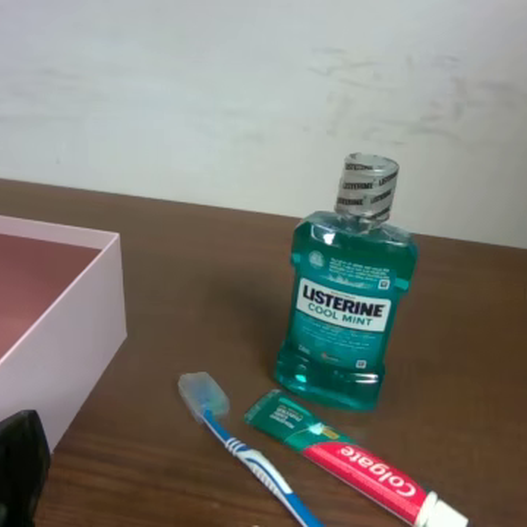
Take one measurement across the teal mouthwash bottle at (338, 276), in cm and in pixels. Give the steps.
Physical size ~ 7.1 cm
Edges: (292, 263), (403, 294)
Size in the image = sqrt((403 - 292)**2 + (294 - 263)**2) = 115 px
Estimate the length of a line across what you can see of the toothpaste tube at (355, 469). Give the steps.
Physical size ~ 2.2 cm
Edges: (347, 483), (368, 451)
Size in the image = sqrt((368 - 347)**2 + (483 - 451)**2) = 38 px
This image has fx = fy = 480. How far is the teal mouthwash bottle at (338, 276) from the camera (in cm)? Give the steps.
Distance = focal length * physical size / size in the image = 480 * 7.1 / 115 = 29.6 cm
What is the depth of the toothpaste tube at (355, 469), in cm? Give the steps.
Distance = focal length * physical size / size in the image = 480 * 2.2 / 38 = 27.8 cm
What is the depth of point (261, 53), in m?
0.544
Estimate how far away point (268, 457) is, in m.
0.073
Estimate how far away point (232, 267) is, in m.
0.500
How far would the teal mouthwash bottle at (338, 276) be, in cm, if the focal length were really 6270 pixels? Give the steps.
Distance = focal length * physical size / size in the image = 6270 * 7.1 / 115 = 387.1 cm
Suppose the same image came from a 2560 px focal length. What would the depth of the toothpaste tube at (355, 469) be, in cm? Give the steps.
Distance = focal length * physical size / size in the image = 2560 * 2.2 / 38 = 148.2 cm
